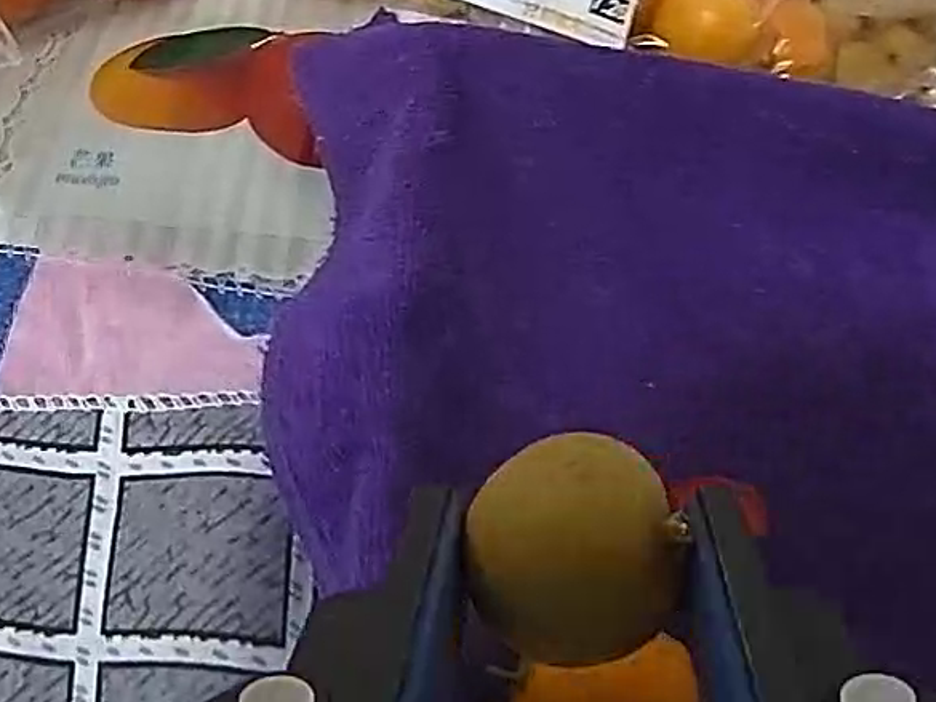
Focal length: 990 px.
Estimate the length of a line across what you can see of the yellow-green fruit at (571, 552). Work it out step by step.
True size ≈ 2.7 cm
Opposite edges: (539, 440), (603, 662)
Apparent size = √((603 − 539)² + (662 − 440)²) = 231 px
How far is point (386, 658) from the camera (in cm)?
8.4
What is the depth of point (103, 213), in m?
0.21
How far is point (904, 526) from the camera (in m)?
0.21
